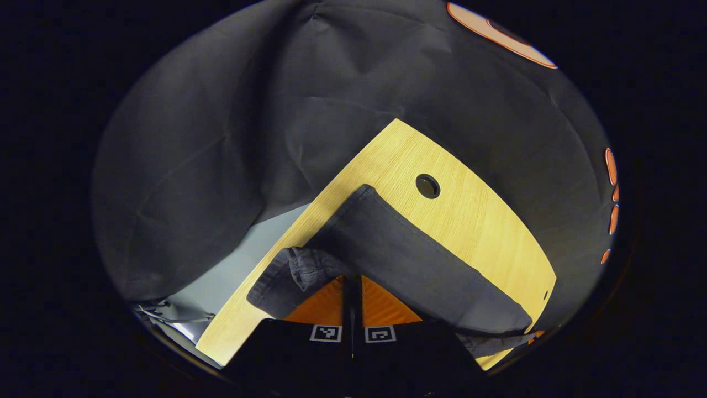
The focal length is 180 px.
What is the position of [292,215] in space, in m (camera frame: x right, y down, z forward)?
(-0.355, 0.081, 0.991)

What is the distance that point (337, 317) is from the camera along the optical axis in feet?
0.29

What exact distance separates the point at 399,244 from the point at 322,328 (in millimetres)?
215

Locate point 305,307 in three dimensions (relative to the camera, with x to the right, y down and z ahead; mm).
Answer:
(-32, 78, 96)

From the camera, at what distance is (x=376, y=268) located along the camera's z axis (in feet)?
0.80

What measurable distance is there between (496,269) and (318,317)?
42.7 cm

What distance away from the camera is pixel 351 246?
0.25 meters

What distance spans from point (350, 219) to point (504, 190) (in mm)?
414

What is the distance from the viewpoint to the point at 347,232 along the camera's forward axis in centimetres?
25.8

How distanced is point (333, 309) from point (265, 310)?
136 mm

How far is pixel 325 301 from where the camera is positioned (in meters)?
0.11

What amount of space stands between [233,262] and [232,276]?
11.2cm

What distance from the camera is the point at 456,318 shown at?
0.22m

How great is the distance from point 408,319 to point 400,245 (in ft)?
0.62

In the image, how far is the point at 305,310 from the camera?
9.1 cm

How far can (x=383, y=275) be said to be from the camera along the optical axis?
0.796 ft

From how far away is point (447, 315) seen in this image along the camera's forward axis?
22.6 centimetres

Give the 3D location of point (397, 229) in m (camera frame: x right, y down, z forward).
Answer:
(0.072, 0.047, 0.274)
